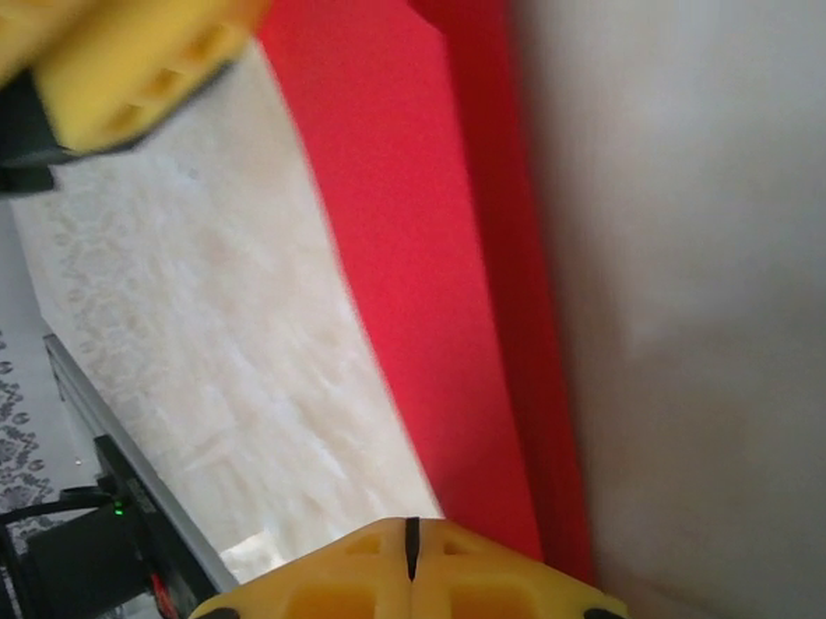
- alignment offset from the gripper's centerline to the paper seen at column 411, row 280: left: 0.1 centimetres; up: 4.5 centimetres
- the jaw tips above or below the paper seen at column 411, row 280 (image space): below
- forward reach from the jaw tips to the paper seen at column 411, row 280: 1.0 centimetres
